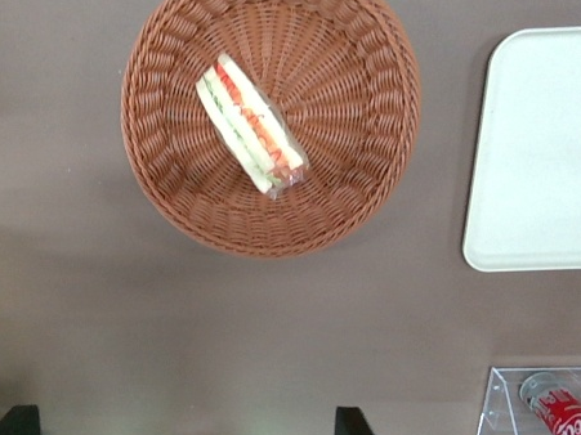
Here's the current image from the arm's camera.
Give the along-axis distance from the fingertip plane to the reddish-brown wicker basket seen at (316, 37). 373 millimeters
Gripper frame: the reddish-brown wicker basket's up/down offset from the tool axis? Up: 209 millimeters
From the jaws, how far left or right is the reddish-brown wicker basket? Right: 101 millimeters
